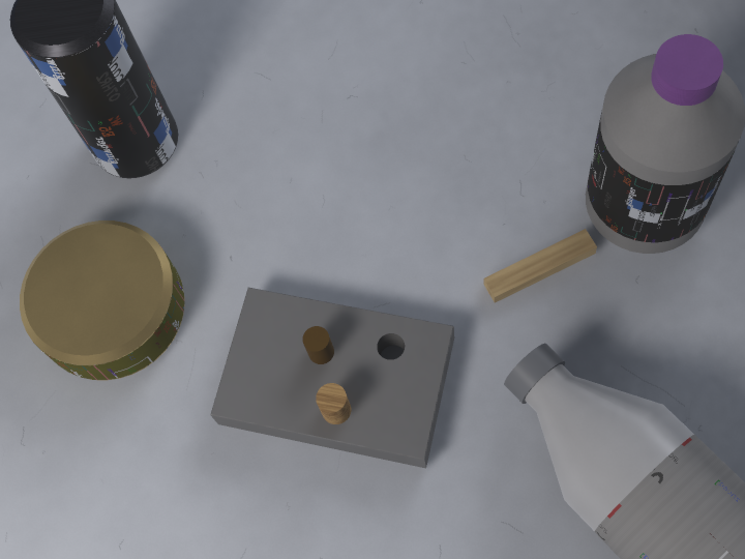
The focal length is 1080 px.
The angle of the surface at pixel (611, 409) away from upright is 59 deg.
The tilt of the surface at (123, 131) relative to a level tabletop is 90 deg.
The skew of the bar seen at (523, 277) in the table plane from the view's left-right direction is 26 deg.
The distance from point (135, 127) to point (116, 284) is 8.9 centimetres.
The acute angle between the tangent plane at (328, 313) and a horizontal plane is 0 deg.
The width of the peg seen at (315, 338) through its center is 1.4 centimetres.
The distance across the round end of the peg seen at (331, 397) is 1.5 centimetres.
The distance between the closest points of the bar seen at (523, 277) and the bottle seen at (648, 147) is 0.8 centimetres.
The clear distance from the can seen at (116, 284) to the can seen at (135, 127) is 4.1 centimetres.
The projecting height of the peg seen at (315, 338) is 2.1 centimetres.
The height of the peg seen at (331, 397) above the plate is 2.2 centimetres.
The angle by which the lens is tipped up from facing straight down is 23 deg.
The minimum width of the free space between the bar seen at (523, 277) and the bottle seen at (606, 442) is 4.7 centimetres.
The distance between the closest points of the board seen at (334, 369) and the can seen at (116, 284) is 3.6 centimetres.
